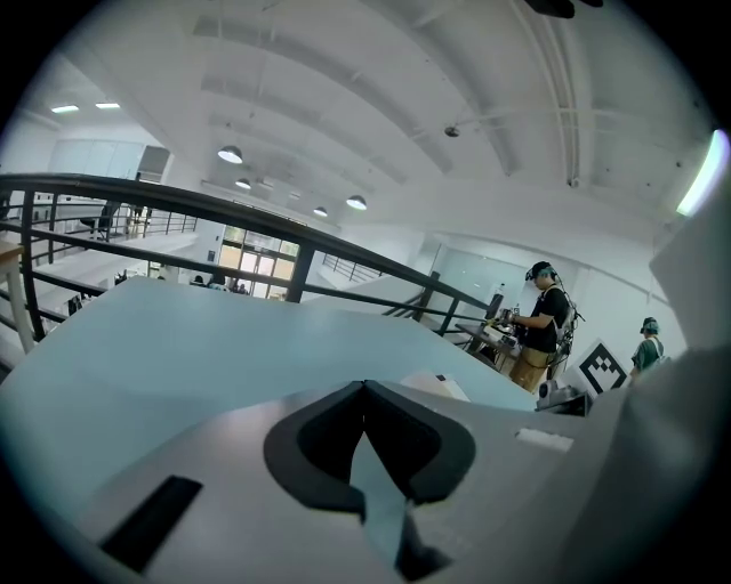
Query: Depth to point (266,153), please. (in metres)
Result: 3.9 m
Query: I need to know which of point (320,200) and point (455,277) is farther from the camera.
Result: point (320,200)
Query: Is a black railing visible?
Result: yep
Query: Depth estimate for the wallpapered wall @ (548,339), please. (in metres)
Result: wallpapered wall not found
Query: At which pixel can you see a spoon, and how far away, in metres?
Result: can't see any spoon
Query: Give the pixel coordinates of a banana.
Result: banana not visible
